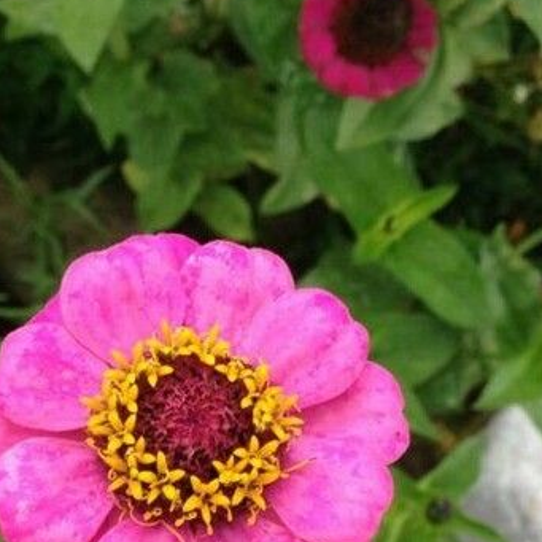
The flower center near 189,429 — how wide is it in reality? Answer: 1.3 inches
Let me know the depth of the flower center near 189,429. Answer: 12.8 inches
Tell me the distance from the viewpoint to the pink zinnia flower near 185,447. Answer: 12.8 inches
